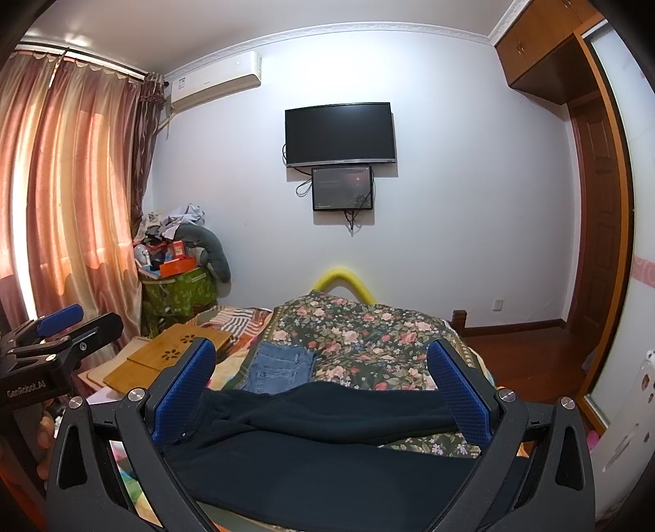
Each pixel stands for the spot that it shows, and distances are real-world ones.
Quick check: how far is the spot at <429, 183> from the spot at <167, 100>? Use a full sentence. -> Going straight from the spot at <429, 183> to the spot at <167, 100> covers 7.9 ft.
Could you estimate how far the spot at <259, 258> is from the camera? Use a full sentence. -> The distance between the lens and the spot at <259, 258> is 6.1 ft.
ok so the spot at <167, 100> and the spot at <371, 81>, which one is further away from the camera in this shot
Use a full sentence. -> In this photo, of the spot at <167, 100> and the spot at <371, 81>, the more distant one is the spot at <167, 100>.
Which one is closer up, the spot at <464, 194> or the spot at <429, 311>? Use a full sentence. -> Depth-wise, of the spot at <464, 194> and the spot at <429, 311>, the nearer is the spot at <464, 194>.
How far away does the spot at <290, 175> sit from the point where this was shot? Use a full sentence. -> The range from the camera to the spot at <290, 175> is 5.5 ft.
Now find how far the spot at <464, 194> is from the spot at <429, 311>. Use a full sentence. -> Measured point to point, the spot at <429, 311> and the spot at <464, 194> are 2.9 ft apart.
What distance separates the spot at <429, 183> from the camera? Use a full sentence. -> The camera sees the spot at <429, 183> at a depth of 5.0 ft.
